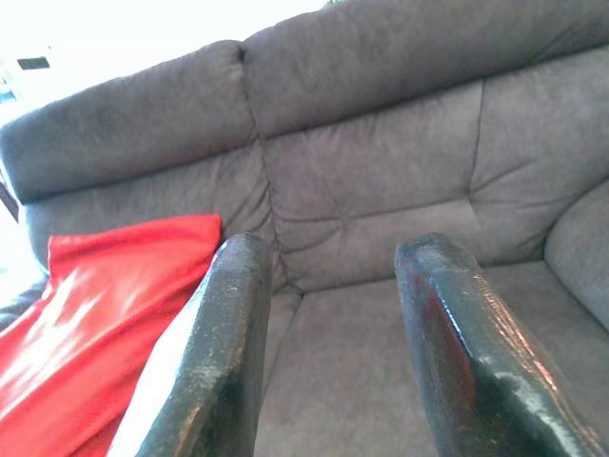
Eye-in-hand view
red pillow pixel: (95, 314)
3D distance between the surface at (284, 211) and the surface at (17, 379): 52cm
